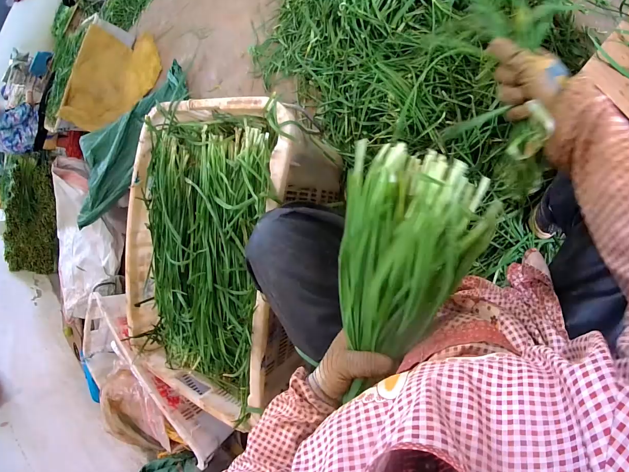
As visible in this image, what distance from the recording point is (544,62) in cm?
20.1

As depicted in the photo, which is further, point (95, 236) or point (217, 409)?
point (95, 236)

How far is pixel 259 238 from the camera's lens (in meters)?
0.436

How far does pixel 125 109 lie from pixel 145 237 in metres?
0.987

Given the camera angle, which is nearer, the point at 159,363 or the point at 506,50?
the point at 506,50

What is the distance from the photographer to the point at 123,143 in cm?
107.3

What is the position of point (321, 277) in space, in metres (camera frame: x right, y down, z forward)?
(0.008, 0.054, 0.417)

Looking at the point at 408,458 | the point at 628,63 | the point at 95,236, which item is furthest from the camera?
the point at 95,236

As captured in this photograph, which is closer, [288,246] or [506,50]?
[506,50]

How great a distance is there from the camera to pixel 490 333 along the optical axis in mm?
276

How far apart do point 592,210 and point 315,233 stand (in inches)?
13.16

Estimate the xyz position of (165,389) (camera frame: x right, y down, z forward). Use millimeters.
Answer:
(-480, 449, 813)

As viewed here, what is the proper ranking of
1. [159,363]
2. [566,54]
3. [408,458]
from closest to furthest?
[408,458], [566,54], [159,363]

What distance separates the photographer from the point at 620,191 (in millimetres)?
165

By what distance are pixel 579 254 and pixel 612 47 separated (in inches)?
11.53

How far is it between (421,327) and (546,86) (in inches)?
10.68

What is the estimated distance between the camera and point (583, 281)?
0.273 metres

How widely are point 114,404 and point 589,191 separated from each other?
119.0cm

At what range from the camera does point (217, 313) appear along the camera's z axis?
0.647 meters

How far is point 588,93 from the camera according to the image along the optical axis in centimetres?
17.8

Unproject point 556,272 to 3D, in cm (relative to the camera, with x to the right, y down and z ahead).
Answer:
(30.6, 4.7, 31.8)

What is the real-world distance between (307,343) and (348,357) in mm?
97

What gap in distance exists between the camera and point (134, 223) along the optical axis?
743mm
